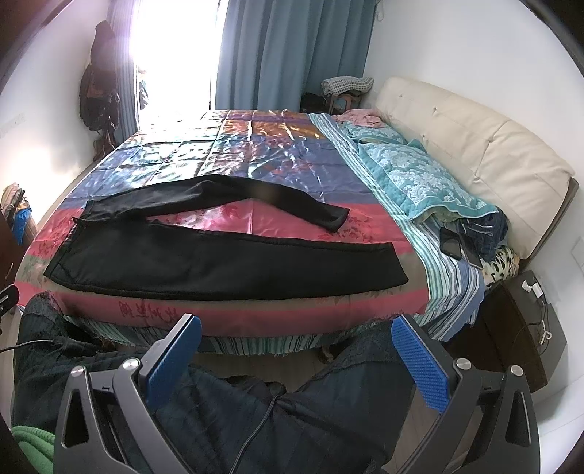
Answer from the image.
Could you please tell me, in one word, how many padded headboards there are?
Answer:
One
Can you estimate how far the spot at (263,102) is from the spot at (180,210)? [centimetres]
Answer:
My estimate is 223.5cm.
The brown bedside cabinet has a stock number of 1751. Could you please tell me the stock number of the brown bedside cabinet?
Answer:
Stock number 1751
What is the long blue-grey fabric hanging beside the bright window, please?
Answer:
A curtain
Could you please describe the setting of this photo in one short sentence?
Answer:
It is a bedroom with clothes laid out on a bed.
